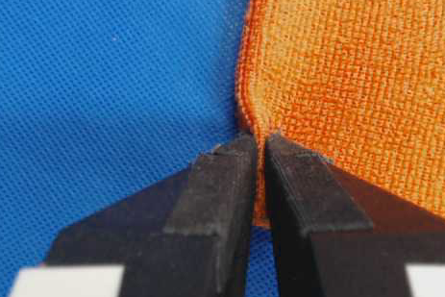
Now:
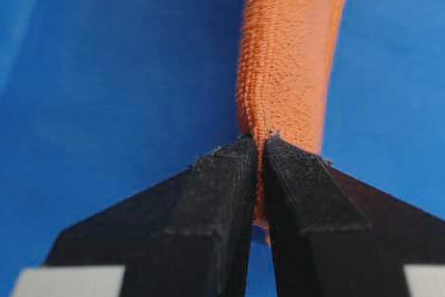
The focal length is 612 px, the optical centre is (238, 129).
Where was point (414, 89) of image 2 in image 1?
out of view
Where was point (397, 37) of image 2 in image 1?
out of view
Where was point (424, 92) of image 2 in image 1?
out of view
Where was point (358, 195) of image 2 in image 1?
on the gripper
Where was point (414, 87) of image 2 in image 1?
out of view
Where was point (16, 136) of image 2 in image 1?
out of view
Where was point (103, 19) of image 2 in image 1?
out of view
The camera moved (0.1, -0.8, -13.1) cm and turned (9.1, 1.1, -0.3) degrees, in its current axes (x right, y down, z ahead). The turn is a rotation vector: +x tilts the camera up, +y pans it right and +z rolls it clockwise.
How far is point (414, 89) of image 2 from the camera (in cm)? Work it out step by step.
In image 1: out of view, so can't triangulate
Depth ≈ 30.6 cm
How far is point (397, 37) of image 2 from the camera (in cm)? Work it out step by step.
In image 1: out of view, so can't triangulate
Depth ≈ 31.1 cm
